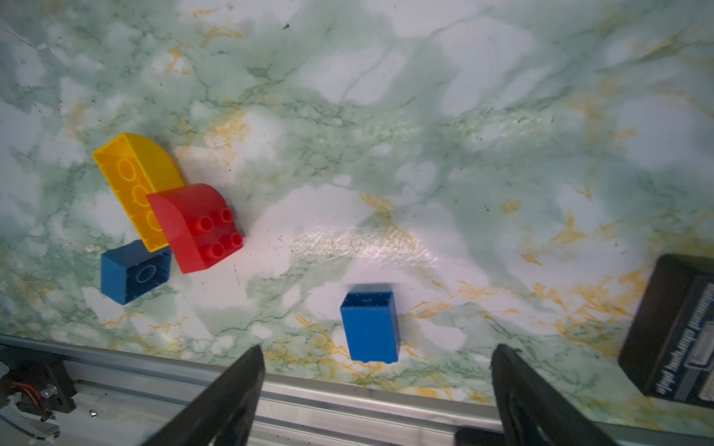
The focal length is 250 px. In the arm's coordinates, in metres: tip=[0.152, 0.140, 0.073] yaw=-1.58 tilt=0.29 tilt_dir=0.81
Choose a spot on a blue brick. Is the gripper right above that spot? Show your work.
Blue brick: pixel (368, 310)
Where the gripper would land: (395, 274)
Offset right in the picture ≈ -0.014 m
Offset up in the picture ≈ -0.016 m
Picture right, in the arm's axes = (cos(yaw), sin(yaw)) = (cos(-1.58), sin(-1.58)) = (-0.009, -1.000)
Picture up, in the arm's axes = (-sin(yaw), cos(yaw)) = (1.000, -0.009)
Move = offset right × picture right + offset up × picture up = -0.014 × (-0.009, -1.000) + (-0.016) × (1.000, -0.009) = (-0.016, 0.014) m
Target = tip + move = (0.152, 0.140) + (-0.016, 0.014) = (0.136, 0.154) m
Length of the move = √((-0.016)² + 0.014²) = 0.021 m
Lined up (within 0.02 m)? 0.021 ≥ 0.02, so no
